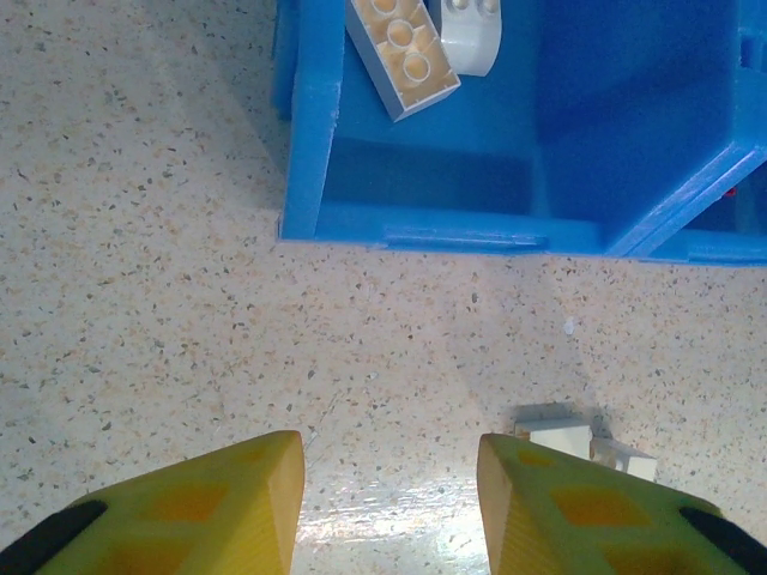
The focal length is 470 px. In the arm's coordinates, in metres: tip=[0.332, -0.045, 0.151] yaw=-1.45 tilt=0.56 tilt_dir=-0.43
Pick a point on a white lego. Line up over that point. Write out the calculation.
White lego: at (392, 32)
Going straight down, the gripper lands at: (300, 357)
Offset right in the image ≈ 0.036 m
Offset up in the image ≈ 0.150 m
Image right, in the arm's axes = (cos(yaw), sin(yaw)) = (cos(-1.45), sin(-1.45)) = (0.121, -0.993)
Image up, in the arm's axes = (-sin(yaw), cos(yaw)) = (0.993, 0.121)
Move = offset right · image right + offset up · image up = 0.036 · (0.121, -0.993) + 0.150 · (0.993, 0.121) = (0.153, -0.018) m
Target = tip + move = (0.332, -0.045) + (0.153, -0.018) = (0.485, -0.063) m
Length of the move = √(0.153² + (-0.018)²) = 0.154 m
Lined up to begin with (within 0.02 m)? 0.154 ≥ 0.02, so no
